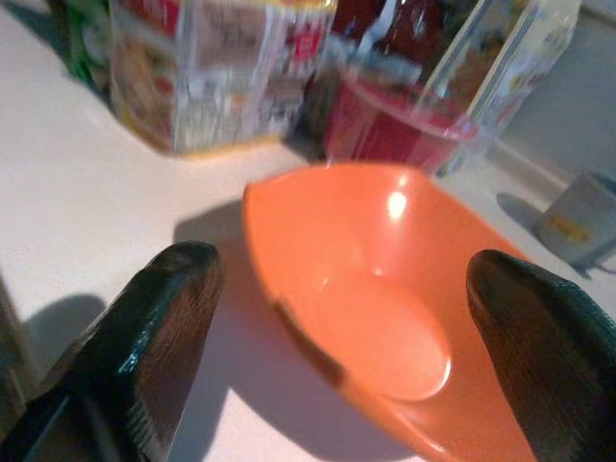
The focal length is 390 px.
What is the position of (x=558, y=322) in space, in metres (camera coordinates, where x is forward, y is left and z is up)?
(0.069, -0.044, -0.016)

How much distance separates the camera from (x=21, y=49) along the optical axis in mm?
311

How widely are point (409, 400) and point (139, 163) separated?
0.731 feet

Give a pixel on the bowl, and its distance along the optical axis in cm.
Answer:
(385, 308), 24.2 cm

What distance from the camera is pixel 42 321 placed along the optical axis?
0.538 ft

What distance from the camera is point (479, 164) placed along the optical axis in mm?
537

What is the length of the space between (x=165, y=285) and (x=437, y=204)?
226mm

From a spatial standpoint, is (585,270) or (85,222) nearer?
(85,222)

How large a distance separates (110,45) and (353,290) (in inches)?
8.97

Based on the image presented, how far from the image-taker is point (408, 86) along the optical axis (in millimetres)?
370

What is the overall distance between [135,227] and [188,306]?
0.538ft

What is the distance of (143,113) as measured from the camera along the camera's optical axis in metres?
0.264

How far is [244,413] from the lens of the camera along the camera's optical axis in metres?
0.166

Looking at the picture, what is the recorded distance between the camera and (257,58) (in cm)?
25.4

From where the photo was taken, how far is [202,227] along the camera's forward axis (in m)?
0.241

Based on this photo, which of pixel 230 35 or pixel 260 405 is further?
pixel 230 35

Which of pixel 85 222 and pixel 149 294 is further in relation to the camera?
pixel 85 222

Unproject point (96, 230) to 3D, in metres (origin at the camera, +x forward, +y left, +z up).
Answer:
(0.208, 0.114, 0.000)
